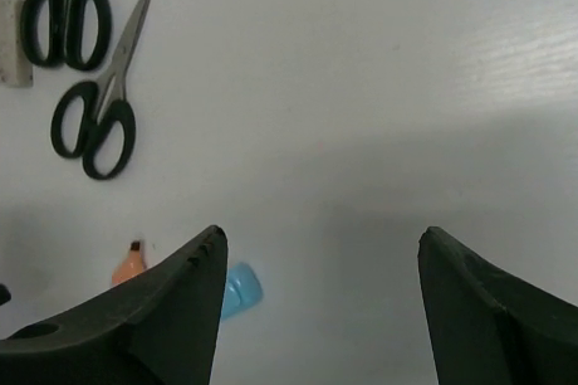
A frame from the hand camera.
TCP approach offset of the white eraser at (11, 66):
161 millimeters.
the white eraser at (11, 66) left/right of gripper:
Left.
